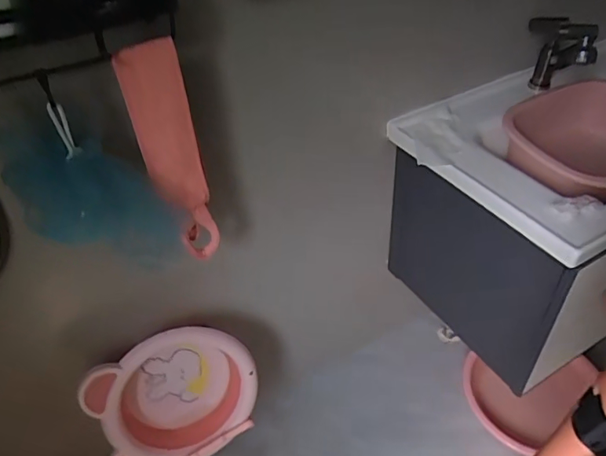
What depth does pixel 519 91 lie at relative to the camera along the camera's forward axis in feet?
4.071

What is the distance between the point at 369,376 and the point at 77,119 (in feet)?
3.774

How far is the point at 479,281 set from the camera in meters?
1.068

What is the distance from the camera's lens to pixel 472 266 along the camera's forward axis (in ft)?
3.500

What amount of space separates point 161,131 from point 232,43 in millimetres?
407

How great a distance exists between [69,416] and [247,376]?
528 millimetres

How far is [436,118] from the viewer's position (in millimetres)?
1119

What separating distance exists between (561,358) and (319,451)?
0.659 m

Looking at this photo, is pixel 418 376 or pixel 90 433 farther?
pixel 418 376

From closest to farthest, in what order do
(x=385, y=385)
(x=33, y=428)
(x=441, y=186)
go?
1. (x=441, y=186)
2. (x=33, y=428)
3. (x=385, y=385)

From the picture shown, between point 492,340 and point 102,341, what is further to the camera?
point 102,341

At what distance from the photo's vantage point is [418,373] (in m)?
1.544

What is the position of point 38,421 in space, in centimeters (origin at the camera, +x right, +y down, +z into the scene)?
(-65.8, 47.8, 124.0)

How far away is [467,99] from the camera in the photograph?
1.187 m

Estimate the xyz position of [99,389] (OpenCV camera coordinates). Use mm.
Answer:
(-386, 306, 947)

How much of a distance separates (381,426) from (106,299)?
84.6cm

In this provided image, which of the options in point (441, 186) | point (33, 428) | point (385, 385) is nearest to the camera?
point (441, 186)

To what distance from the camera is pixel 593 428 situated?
43.5 cm

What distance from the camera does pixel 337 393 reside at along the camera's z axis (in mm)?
1453

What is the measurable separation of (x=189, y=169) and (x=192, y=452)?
0.643 meters

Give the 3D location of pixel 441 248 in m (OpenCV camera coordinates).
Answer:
(0.308, 0.044, 1.109)

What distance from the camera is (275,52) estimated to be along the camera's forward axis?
104.0cm

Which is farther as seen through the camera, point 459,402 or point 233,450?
point 459,402
